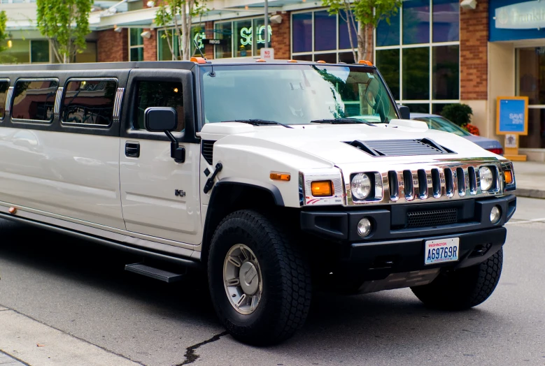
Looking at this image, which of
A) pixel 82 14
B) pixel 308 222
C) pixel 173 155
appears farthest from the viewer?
pixel 82 14

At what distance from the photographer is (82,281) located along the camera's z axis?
742cm

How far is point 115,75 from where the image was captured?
6691 mm

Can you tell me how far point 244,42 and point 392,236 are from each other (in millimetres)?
25516

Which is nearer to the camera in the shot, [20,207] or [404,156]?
[404,156]

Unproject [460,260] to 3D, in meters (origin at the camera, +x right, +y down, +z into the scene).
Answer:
(1.25, 0.52, 5.40)

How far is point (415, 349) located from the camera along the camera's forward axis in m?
5.32

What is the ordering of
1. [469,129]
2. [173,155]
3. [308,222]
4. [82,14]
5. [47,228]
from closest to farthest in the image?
[308,222], [173,155], [47,228], [469,129], [82,14]

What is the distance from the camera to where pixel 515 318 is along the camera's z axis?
6156mm

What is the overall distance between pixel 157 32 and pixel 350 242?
101 feet

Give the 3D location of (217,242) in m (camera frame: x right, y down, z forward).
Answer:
(-0.37, 0.40, 5.50)

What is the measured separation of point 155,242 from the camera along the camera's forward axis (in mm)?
6293

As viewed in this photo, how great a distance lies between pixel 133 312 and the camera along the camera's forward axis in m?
6.31

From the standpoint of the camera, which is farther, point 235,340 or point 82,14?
point 82,14

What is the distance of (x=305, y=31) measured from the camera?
89.1 ft

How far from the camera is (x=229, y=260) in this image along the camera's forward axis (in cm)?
548

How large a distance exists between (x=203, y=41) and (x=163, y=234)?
589cm

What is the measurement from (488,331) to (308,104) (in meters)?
2.15

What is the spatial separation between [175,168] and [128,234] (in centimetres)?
91

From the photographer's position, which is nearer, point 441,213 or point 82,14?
point 441,213

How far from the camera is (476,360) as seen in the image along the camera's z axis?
5.08 metres

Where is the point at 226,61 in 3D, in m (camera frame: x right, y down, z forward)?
(-0.36, -0.96, 6.40)

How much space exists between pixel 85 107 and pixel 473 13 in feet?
53.9
